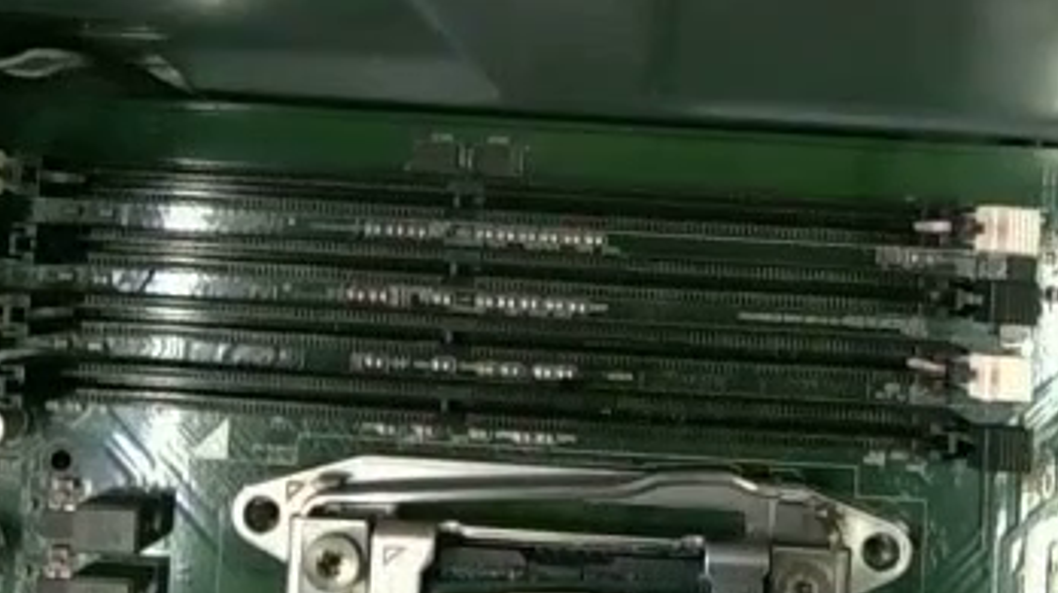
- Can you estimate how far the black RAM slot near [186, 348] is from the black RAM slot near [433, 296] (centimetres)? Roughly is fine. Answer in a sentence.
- The distance of the black RAM slot near [433, 296] from the black RAM slot near [186, 348] is about 4 cm.
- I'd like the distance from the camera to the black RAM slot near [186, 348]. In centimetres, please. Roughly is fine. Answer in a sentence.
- The black RAM slot near [186, 348] is at a depth of 18 cm.
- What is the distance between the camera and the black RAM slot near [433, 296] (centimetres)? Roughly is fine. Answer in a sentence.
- The photo places the black RAM slot near [433, 296] at a depth of 18 cm.
